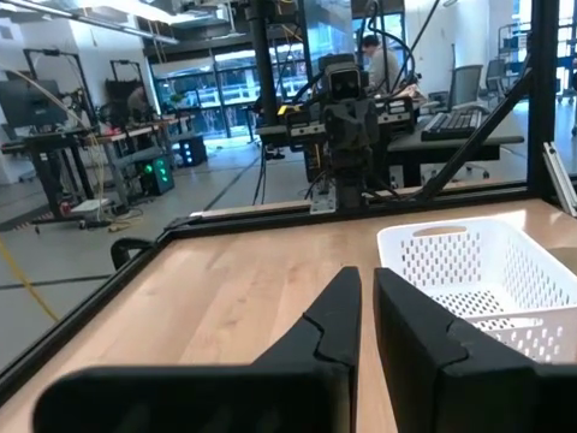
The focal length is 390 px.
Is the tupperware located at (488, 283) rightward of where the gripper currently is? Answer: yes
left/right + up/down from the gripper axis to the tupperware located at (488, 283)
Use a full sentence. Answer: The in-plane displacement from the gripper axis to the tupperware located at (488, 283) amounts to 0.167 m to the right and 0.164 m down.
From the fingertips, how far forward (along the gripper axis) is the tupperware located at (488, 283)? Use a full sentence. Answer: In the gripper's forward direction, the gap from the tips to the tupperware located at (488, 283) measures 0.298 m.
